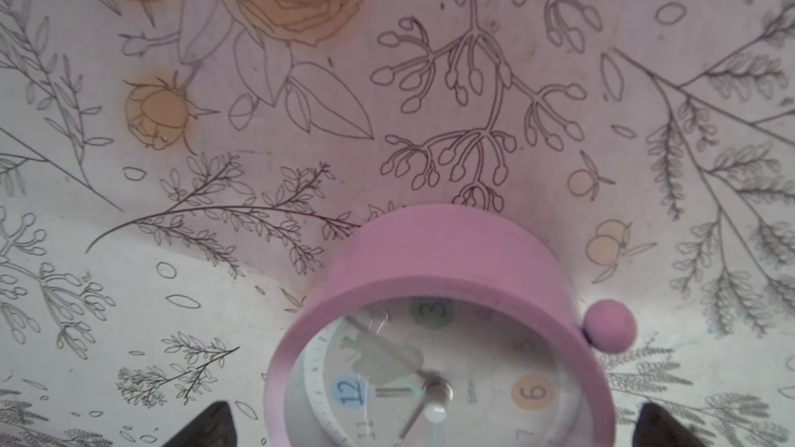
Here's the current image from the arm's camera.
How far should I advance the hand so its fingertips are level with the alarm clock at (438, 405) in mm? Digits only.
8

